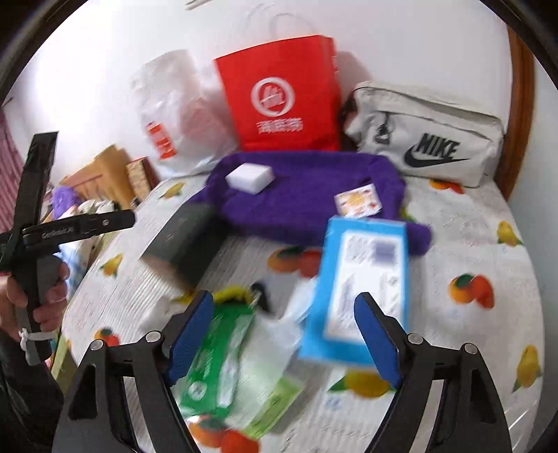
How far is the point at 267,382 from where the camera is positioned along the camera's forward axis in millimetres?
141

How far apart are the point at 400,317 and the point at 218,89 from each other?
2.085ft

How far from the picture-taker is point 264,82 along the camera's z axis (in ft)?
1.092

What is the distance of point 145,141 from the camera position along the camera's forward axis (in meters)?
0.674

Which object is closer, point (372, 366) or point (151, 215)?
point (372, 366)

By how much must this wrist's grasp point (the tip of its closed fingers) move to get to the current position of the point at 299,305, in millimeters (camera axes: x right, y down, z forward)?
(15, 38, 95)

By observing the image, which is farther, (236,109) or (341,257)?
(236,109)

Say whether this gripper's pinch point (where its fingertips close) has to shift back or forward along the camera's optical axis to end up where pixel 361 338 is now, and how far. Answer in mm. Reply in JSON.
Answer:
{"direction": "forward", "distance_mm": 19}

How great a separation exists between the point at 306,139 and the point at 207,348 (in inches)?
15.73

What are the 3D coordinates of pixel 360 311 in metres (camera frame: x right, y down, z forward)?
(0.041, 0.039, 0.104)

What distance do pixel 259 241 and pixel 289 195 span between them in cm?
10.7

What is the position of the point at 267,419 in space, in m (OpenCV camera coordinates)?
(-0.014, 0.160, 0.138)

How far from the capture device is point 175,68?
296mm

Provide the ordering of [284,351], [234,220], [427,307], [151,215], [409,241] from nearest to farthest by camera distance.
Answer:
1. [284,351]
2. [427,307]
3. [409,241]
4. [234,220]
5. [151,215]

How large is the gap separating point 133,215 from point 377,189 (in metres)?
0.337

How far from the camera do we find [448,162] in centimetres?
29.9

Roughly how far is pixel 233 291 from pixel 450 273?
10.96 inches

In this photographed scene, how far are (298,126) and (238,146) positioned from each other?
0.586 ft

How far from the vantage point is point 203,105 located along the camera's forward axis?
0.416 m

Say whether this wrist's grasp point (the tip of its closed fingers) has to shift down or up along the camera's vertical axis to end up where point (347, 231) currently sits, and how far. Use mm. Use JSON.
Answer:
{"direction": "up", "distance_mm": 43}

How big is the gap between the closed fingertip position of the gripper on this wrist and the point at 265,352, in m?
0.074

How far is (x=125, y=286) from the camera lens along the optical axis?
30.0cm

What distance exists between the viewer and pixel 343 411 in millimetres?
149

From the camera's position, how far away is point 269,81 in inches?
12.99

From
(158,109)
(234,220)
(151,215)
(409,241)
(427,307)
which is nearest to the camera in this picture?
(427,307)

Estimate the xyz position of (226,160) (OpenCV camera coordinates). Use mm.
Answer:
(-123, -164, 431)

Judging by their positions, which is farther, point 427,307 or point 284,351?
point 427,307
